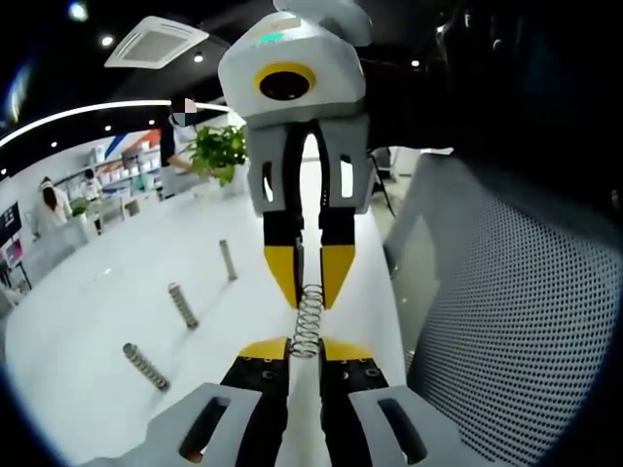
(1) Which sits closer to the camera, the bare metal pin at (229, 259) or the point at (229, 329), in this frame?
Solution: The point at (229, 329)
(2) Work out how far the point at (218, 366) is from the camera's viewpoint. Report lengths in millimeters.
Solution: 147 mm
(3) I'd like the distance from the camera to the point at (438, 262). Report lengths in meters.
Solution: 0.198 m
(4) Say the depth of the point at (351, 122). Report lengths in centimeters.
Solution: 11.2 cm
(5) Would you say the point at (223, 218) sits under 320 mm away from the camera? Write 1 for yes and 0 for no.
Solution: 0
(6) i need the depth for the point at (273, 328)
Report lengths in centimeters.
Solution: 19.1 cm
